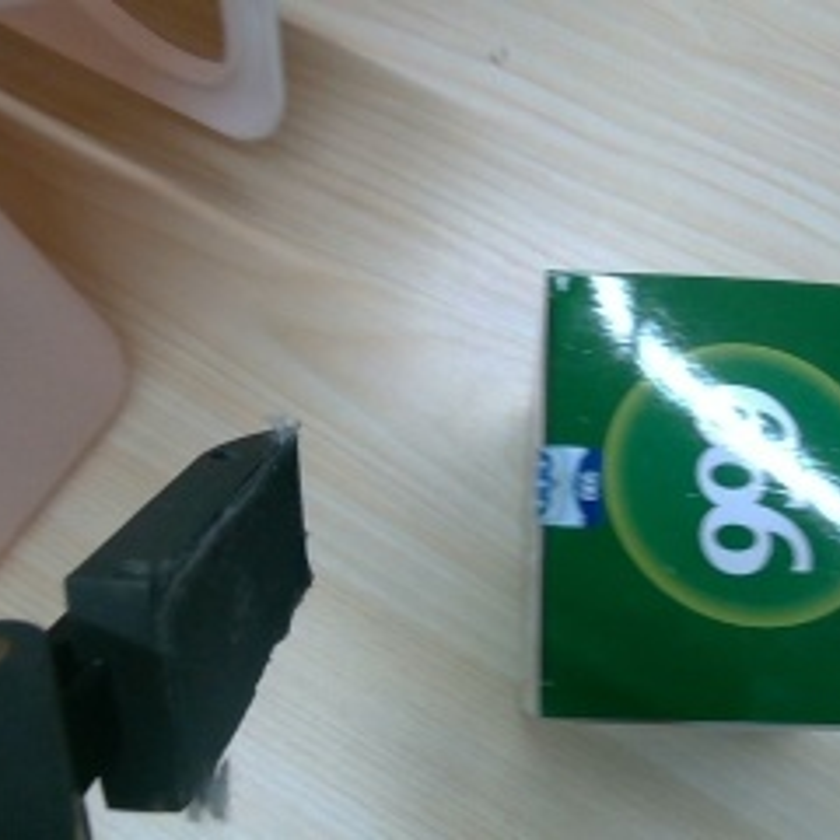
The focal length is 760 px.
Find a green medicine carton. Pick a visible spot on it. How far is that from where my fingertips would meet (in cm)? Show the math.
Where the fingertips would meet: pixel (577, 464), depth ≈ 11.2 cm
Green medicine carton: pixel (733, 386), depth ≈ 14.7 cm
Ahead = object depth - fingertip depth = 14.7 - 11.2 = 3.5 cm
Right of the fingertips ≈ 3.3 cm
Down from the fingertips ≈ -1.3 cm
Distance = sqrt(ahead^2 + right^2 + down^2) = sqrt(3.5^2 + 3.3^2 + (-1.3)^2) = 5.0 cm
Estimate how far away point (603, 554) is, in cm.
13.6
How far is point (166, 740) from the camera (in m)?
0.065
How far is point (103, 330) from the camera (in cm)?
20.7
